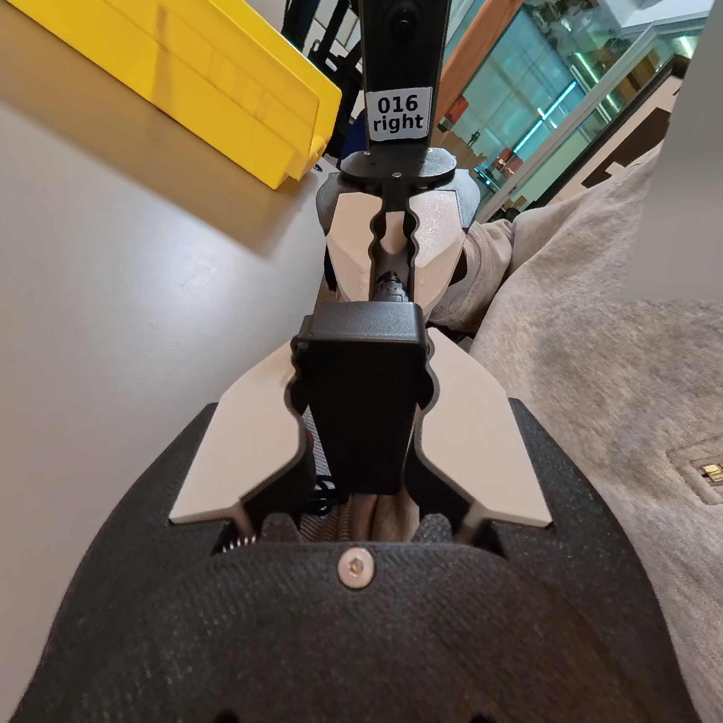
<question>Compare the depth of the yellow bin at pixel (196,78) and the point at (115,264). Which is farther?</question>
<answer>The yellow bin at pixel (196,78).</answer>
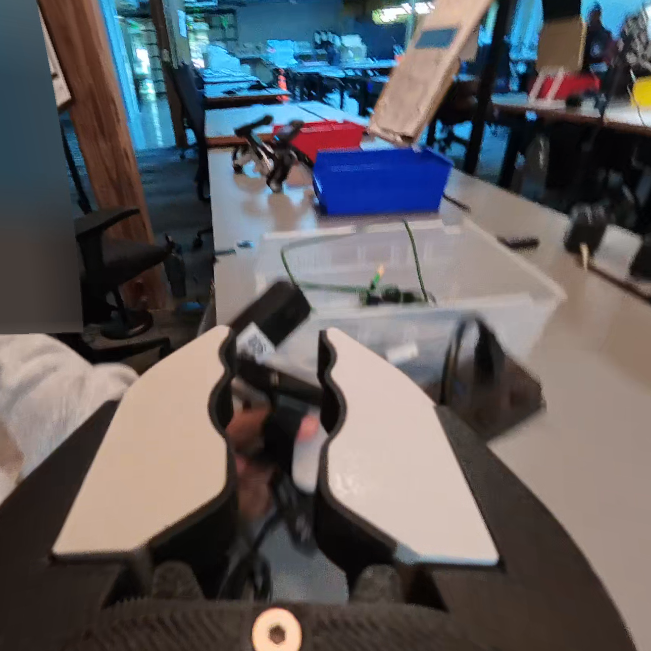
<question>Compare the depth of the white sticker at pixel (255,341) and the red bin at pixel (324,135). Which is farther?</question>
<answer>The red bin.</answer>
